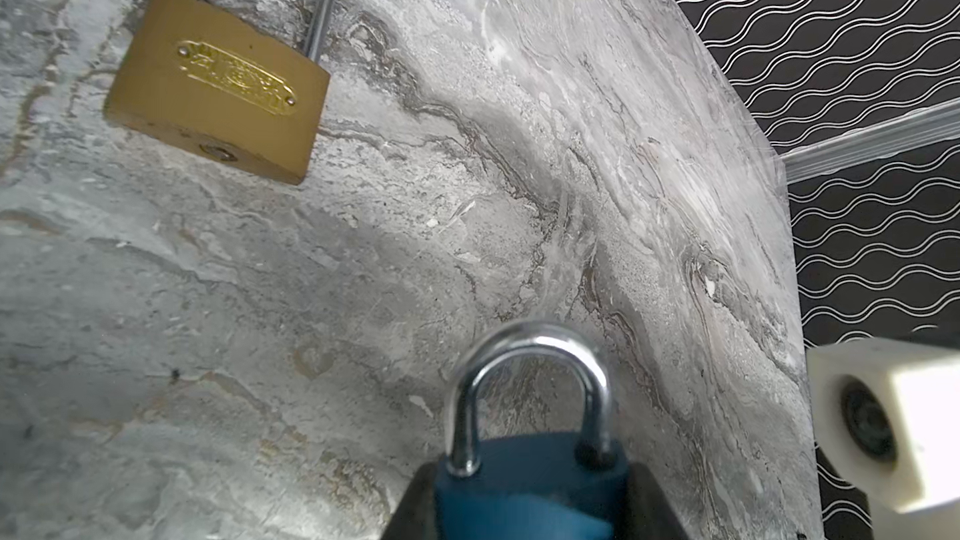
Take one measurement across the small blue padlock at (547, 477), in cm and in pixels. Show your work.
Physical span ≈ 3.5 cm
Endpoints: (436, 477), (626, 477)
Apparent span = 626 - 436 = 190 px
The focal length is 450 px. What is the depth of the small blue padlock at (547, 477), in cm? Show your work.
Distance = focal length · physical span / apparent span = 450 · 3.5 / 190 = 8.3 cm
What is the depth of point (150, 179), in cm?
14.4
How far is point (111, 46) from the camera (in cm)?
14.3
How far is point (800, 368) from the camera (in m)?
0.602
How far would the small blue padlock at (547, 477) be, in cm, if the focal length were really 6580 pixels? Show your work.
Distance = focal length · physical span / apparent span = 6580 · 3.5 / 190 = 121.2 cm
